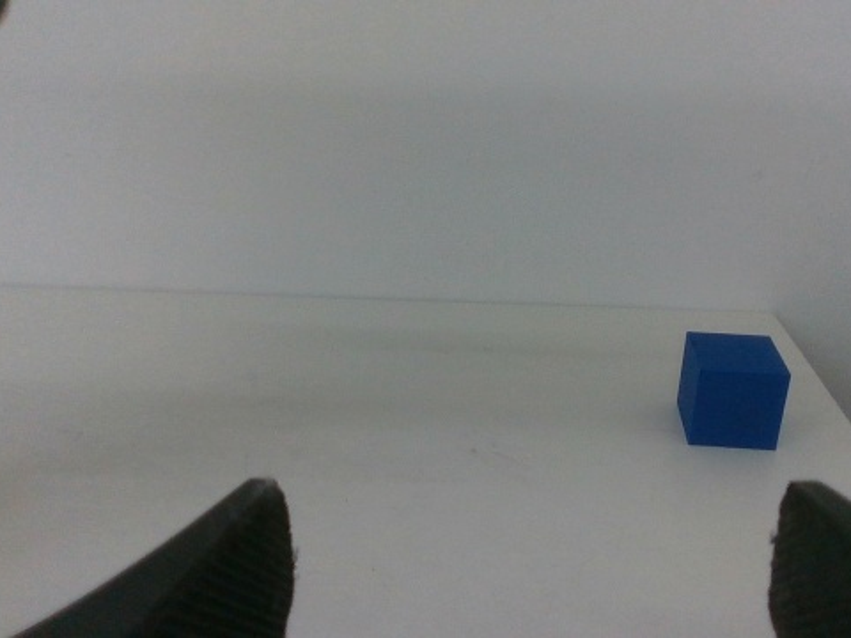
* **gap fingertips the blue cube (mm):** 376
